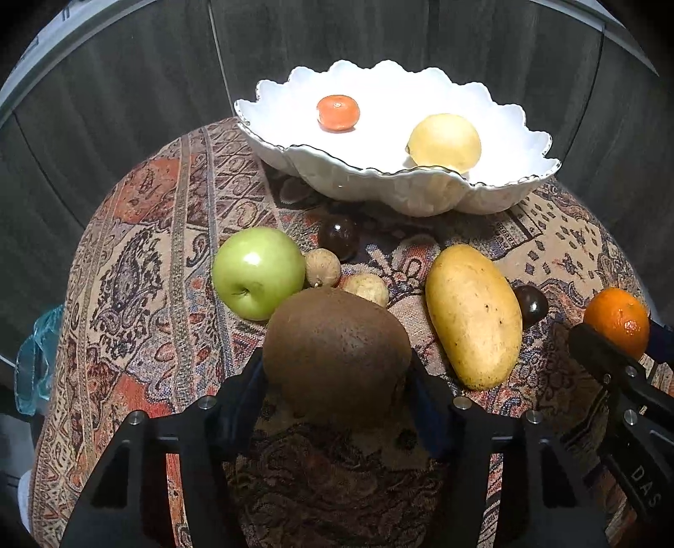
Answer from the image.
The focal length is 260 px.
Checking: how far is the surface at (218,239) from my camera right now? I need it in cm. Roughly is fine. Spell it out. seventeen centimetres
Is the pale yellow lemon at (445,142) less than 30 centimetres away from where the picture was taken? yep
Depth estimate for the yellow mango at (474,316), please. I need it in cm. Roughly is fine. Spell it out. eleven centimetres
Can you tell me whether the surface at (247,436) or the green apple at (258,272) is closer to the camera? the surface at (247,436)
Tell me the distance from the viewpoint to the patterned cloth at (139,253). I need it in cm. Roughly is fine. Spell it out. seventeen centimetres
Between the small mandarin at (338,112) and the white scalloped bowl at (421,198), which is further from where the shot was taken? the small mandarin
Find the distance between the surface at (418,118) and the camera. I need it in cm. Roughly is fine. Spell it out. twenty-five centimetres
